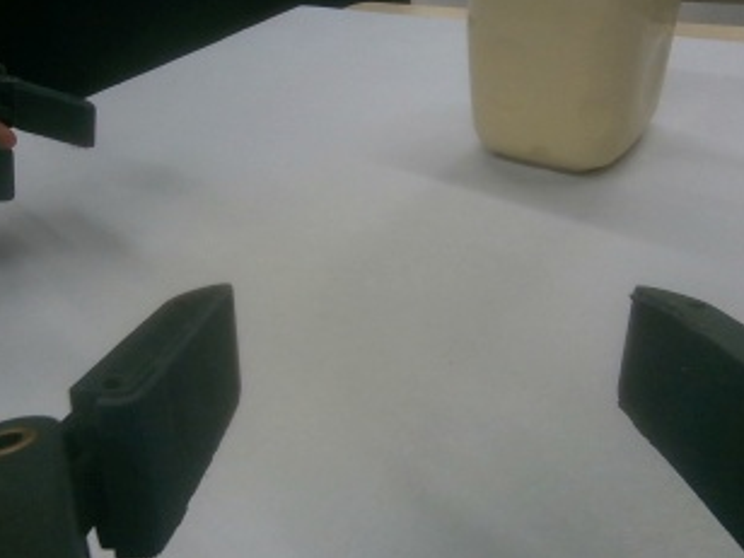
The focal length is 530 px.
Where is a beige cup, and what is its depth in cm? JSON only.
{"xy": [568, 42], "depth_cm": 22.9}
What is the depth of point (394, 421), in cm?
18.0
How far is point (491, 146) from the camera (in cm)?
29.3
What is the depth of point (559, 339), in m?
0.196
